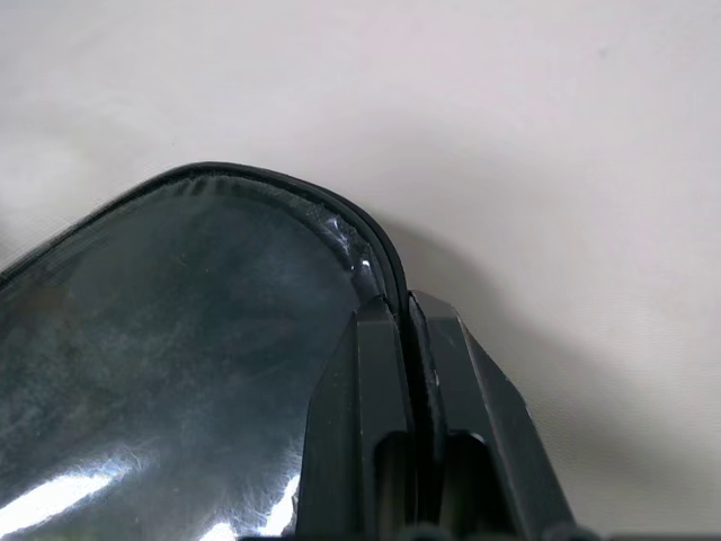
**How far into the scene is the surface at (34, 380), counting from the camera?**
5.2 in

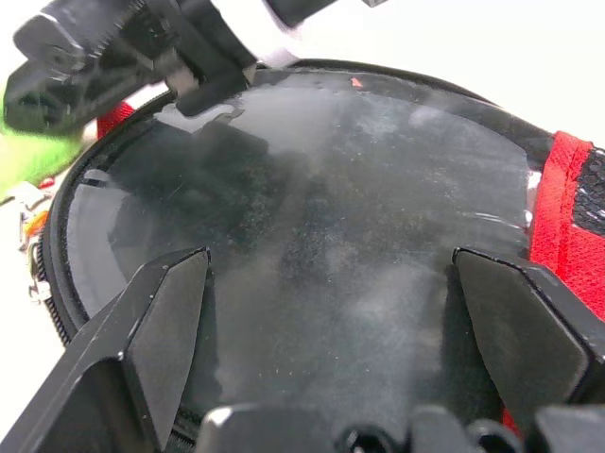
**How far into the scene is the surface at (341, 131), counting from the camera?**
6.3 in

